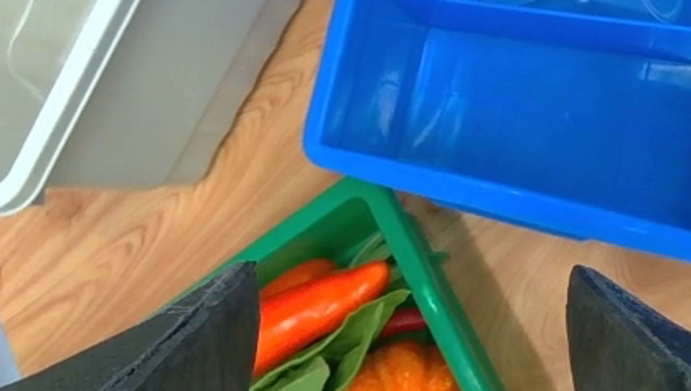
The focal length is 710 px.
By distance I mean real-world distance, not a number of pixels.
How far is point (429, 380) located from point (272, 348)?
0.260 ft

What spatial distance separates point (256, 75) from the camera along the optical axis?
1.483ft

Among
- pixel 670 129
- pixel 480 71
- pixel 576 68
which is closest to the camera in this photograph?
pixel 670 129

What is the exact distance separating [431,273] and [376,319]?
0.035m

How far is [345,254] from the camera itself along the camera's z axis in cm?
40.3

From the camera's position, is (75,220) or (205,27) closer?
(205,27)

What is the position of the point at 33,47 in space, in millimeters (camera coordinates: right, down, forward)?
(-218, -105, 525)

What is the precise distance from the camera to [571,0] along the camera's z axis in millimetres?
342

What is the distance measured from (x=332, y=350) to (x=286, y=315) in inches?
1.11

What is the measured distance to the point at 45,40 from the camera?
527 millimetres

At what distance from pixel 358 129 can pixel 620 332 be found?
0.260 metres

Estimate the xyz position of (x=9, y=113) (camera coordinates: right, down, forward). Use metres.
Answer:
(-0.202, -0.050, 0.452)

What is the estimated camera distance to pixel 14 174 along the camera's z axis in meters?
0.347

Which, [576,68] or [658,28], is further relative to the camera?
[576,68]

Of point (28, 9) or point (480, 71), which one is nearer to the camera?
point (480, 71)

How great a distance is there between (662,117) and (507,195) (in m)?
0.106

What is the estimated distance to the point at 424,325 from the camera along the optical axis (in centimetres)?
35.1

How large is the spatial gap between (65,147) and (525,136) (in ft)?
0.745

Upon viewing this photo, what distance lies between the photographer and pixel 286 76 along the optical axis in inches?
17.82

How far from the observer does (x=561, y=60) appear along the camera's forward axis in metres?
0.359

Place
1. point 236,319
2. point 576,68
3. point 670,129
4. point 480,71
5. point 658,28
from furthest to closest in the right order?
point 480,71
point 576,68
point 670,129
point 658,28
point 236,319

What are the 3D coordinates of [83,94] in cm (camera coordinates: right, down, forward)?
(-11.8, -4.6, 33.8)

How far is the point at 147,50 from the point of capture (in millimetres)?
358
